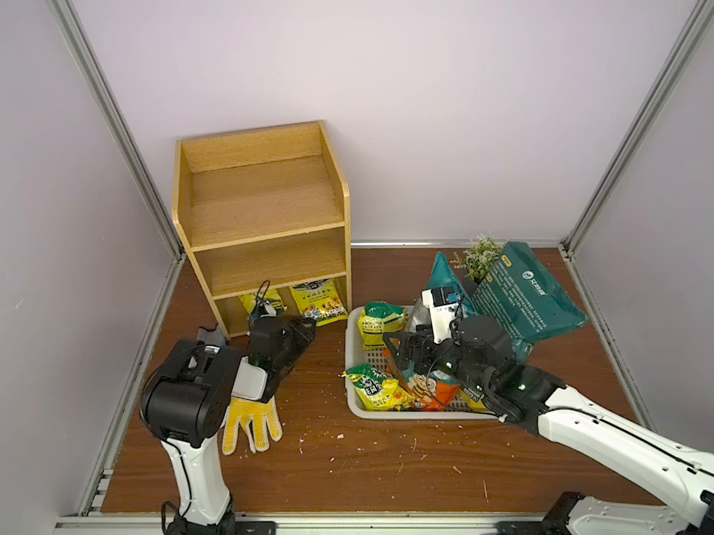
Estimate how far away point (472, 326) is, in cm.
59.5
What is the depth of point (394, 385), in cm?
83.7
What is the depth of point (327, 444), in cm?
87.1
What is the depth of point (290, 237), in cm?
82.4
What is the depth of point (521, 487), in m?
0.801
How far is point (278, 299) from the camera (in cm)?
105.9
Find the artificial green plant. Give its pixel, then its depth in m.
(477, 260), 0.968 m
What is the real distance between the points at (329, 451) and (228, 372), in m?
0.400
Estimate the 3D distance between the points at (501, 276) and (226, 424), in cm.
65.6
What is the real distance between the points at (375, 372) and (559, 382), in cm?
35.6
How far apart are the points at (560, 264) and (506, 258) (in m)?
0.464
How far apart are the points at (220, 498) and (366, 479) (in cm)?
30.6
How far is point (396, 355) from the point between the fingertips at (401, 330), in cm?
7.8
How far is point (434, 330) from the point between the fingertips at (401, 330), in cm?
10.1
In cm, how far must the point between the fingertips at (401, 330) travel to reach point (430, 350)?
10.3
